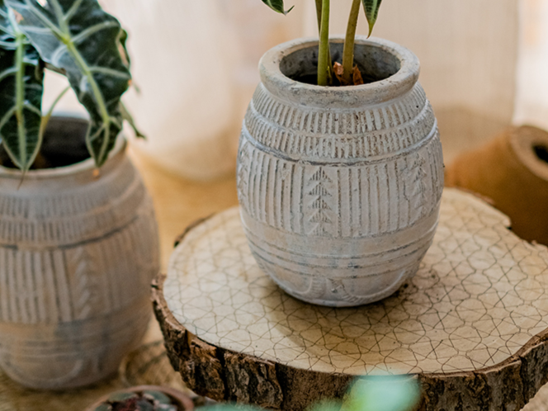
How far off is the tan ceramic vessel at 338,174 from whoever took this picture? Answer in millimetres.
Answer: 744
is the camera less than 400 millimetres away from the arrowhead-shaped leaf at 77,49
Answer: No.
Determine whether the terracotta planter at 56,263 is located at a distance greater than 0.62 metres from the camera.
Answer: Yes.
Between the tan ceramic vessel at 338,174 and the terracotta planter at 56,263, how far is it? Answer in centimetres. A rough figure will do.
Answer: 27
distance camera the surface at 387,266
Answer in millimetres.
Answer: 771
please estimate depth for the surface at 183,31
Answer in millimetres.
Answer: 1251
